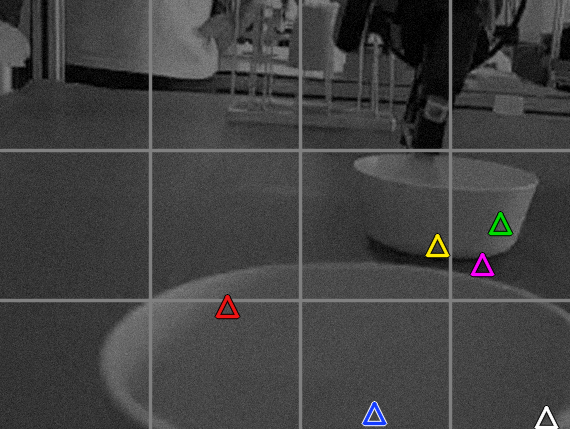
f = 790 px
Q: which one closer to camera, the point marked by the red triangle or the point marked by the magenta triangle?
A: The point marked by the red triangle
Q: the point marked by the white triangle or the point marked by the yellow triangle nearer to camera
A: The point marked by the white triangle
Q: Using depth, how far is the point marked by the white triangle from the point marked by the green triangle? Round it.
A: Around 0.35 m
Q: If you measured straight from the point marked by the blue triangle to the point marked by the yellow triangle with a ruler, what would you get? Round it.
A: Around 0.31 m
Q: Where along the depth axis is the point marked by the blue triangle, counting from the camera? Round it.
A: Around 0.15 m
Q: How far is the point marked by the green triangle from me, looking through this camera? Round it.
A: Around 0.46 m
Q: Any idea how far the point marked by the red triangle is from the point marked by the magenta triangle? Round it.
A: Around 0.34 m
